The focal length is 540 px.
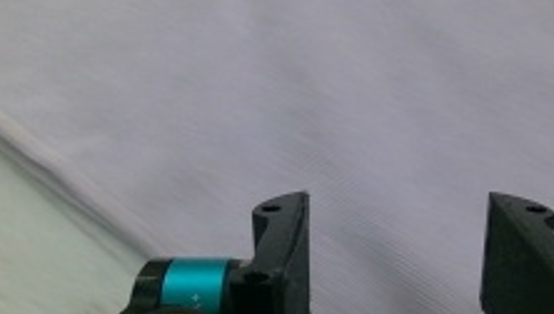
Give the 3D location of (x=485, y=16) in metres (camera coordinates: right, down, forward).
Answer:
(0.093, -0.063, 0.239)

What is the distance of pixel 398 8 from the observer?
9.73 inches

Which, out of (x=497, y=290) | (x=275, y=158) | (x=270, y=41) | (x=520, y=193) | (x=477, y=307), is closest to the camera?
(x=497, y=290)

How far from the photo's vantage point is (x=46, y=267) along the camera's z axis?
17.9 cm

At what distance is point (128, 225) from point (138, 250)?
1.1 centimetres

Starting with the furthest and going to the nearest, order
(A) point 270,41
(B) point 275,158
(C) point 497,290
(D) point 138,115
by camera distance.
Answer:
(A) point 270,41, (D) point 138,115, (B) point 275,158, (C) point 497,290

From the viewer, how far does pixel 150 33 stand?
0.822 feet

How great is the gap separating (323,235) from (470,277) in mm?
49

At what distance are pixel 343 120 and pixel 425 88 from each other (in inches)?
1.46

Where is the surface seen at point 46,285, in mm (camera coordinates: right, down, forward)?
(-71, 40, 175)

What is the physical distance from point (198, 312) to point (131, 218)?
0.121m

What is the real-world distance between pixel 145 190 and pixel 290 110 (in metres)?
0.061

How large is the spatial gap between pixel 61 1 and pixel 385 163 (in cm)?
17.5

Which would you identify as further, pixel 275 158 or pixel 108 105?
pixel 108 105

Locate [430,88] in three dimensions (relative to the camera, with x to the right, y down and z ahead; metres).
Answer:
(0.061, -0.027, 0.214)

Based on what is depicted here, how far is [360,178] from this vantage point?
0.619 feet

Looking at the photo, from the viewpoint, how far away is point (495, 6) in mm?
243

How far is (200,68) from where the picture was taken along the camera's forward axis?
9.17 inches

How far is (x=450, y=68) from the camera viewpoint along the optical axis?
0.220 metres

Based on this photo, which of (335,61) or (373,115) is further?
(335,61)

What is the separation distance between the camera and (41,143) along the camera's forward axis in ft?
0.704

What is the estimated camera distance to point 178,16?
0.257 metres

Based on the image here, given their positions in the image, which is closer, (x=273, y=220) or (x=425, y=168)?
(x=273, y=220)
